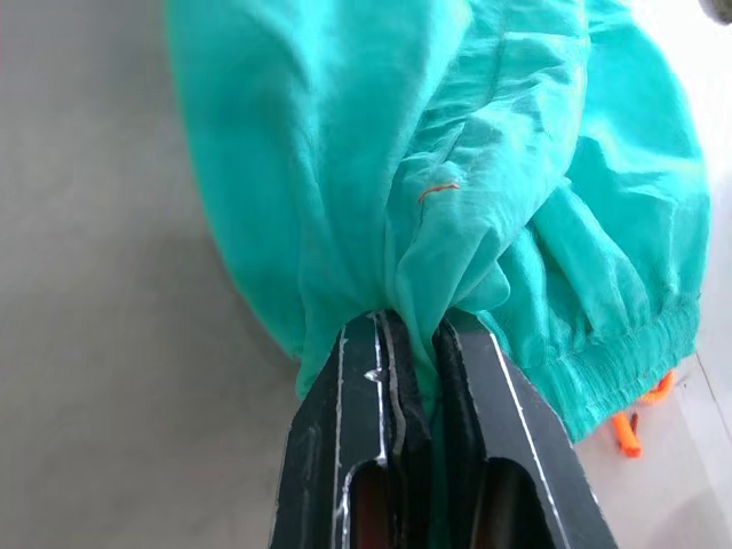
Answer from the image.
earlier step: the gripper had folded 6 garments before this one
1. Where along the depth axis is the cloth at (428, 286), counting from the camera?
It's 3.1 inches away.
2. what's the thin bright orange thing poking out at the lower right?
it looks like a piece of orange cord or drawstring.
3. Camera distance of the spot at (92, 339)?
Its depth is about 4.6 inches.
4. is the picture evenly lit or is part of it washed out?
it's not even, the upper right is washed out and very bright.
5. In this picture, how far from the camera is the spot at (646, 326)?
Around 4.9 inches.
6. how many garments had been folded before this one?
6 garments
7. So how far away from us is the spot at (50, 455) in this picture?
That's 4.2 inches.
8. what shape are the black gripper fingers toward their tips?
they taper, getting narrower toward the tips.
